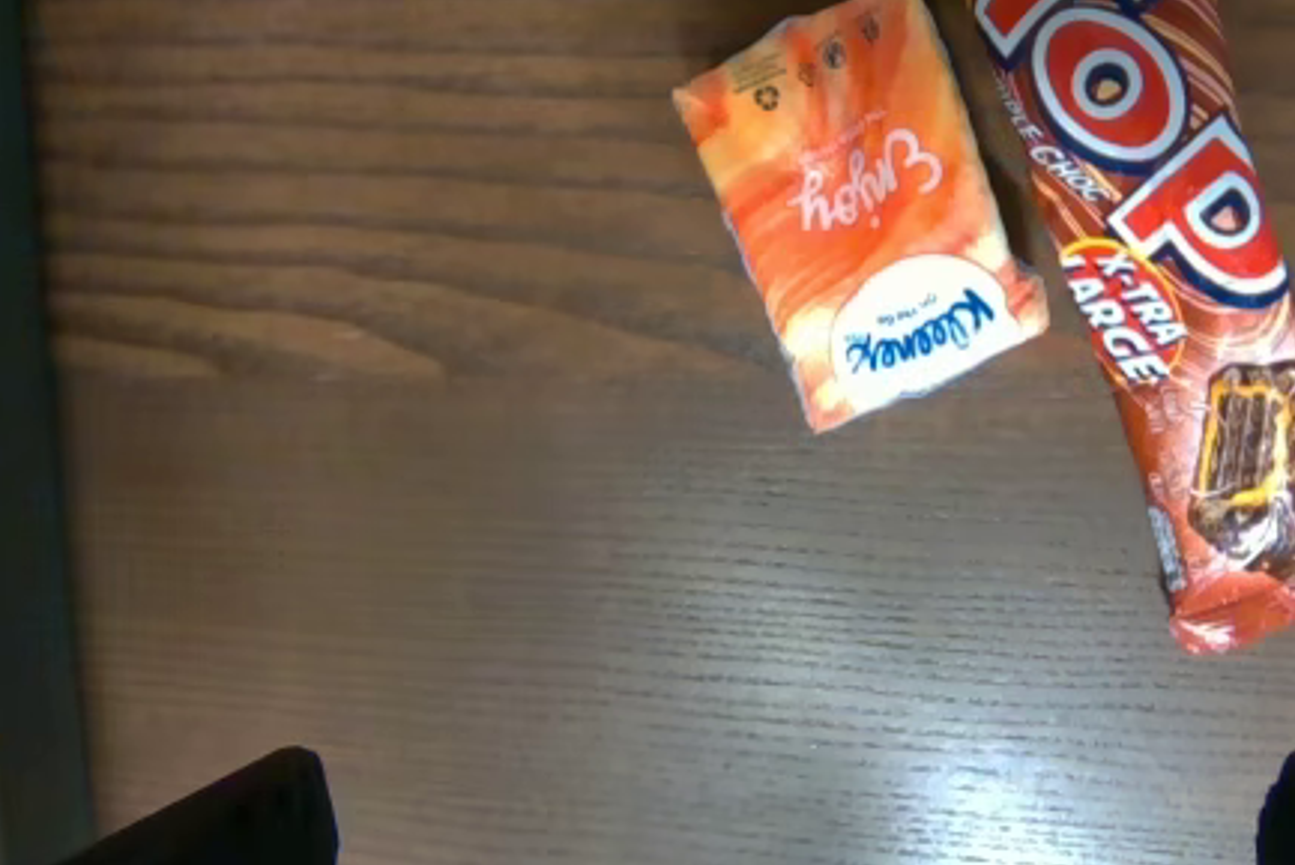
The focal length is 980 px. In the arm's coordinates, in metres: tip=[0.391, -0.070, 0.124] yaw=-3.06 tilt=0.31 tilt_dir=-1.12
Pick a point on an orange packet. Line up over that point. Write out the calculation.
Orange packet: at (823, 118)
Spot straight below the gripper: (856, 512)
Error right in the image ≈ -0.005 m
Error up in the image ≈ 0.083 m
Image right, in the arm's axes = (cos(yaw), sin(yaw)) = (cos(-3.06), sin(-3.06)) = (-0.997, -0.082)
Image up, in the arm's axes = (-sin(yaw), cos(yaw)) = (0.082, -0.997)
Move = error right · image right + error up · image up = -0.005 · (-0.997, -0.082) + 0.083 · (0.082, -0.997) = (0.012, -0.082) m
New position = tip + move = (0.391, -0.070) + (0.012, -0.082) = (0.403, -0.152) m
Length of the move = √(0.012² + (-0.082)²) = 0.083 m
Lined up before the move (within 0.02 m)? 0.083 ≥ 0.02, so no
